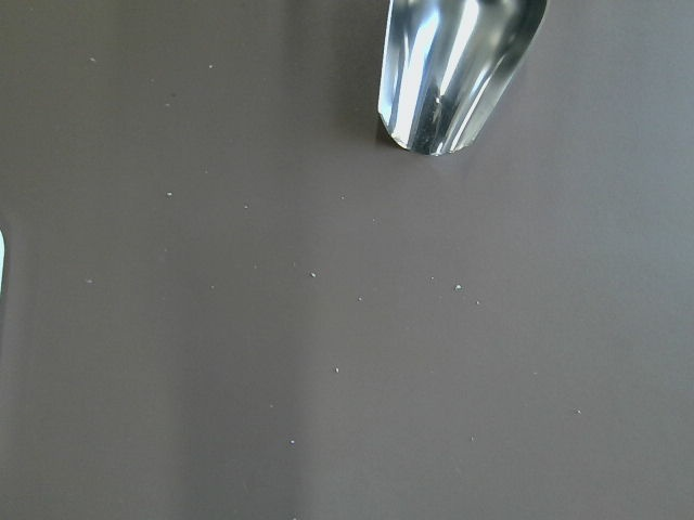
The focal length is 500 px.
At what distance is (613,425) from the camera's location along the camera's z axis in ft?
1.153

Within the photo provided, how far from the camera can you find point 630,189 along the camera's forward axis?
1.154ft

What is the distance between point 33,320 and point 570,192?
1.292 ft

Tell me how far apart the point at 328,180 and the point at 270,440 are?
189 millimetres

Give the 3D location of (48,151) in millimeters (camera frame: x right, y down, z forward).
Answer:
(-216, -77, 360)

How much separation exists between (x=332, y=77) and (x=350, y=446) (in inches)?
10.34

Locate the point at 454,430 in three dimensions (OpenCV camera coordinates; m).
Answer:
(0.075, 0.122, 0.354)

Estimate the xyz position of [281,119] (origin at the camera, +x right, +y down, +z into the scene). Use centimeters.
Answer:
(-4.8, -9.9, 35.7)

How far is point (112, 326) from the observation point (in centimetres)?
35.8

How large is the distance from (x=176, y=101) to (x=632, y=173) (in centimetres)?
32.7

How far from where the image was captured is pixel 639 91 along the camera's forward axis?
1.154 feet

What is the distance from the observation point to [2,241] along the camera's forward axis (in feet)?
1.178

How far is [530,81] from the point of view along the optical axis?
0.353 m

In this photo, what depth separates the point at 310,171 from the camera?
0.356 m

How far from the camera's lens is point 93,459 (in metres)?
0.358

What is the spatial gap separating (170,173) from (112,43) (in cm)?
10.3

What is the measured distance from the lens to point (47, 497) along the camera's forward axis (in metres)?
0.359

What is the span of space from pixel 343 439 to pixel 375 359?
0.201 feet
